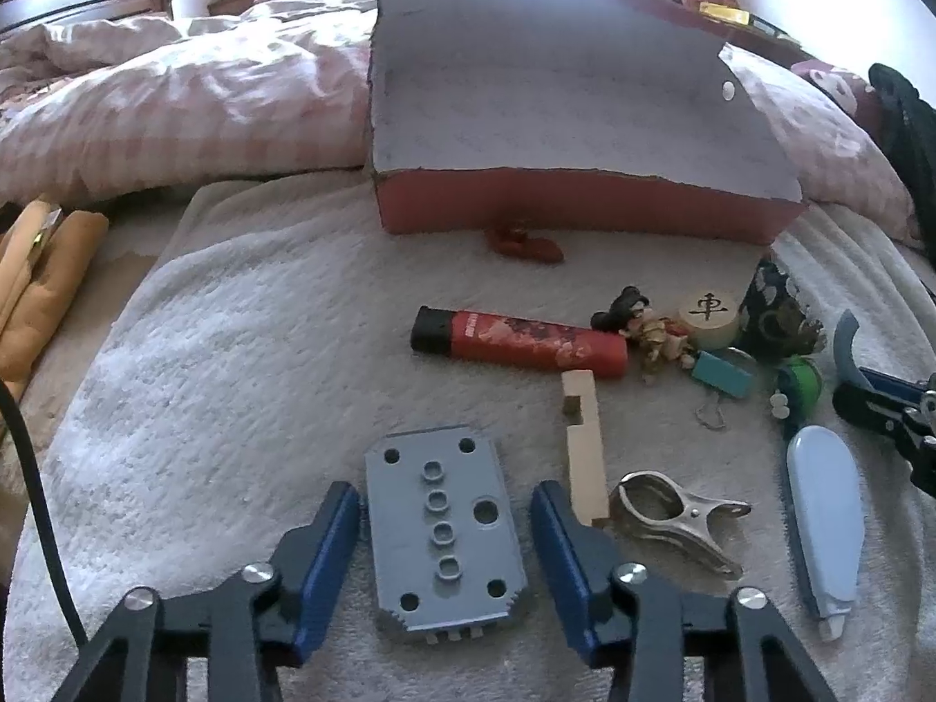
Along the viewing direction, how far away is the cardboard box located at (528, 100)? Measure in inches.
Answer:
10.0 inches.
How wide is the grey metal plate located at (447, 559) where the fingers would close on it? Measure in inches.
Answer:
1.6 inches.
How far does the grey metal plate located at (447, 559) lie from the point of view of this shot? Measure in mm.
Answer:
107 millimetres.
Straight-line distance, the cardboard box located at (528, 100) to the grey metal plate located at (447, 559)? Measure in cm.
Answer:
29.8 centimetres.
